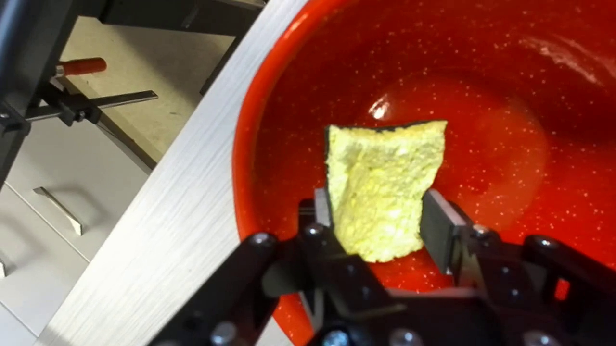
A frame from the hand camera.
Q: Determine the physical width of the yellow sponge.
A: It measures about 4.6cm.
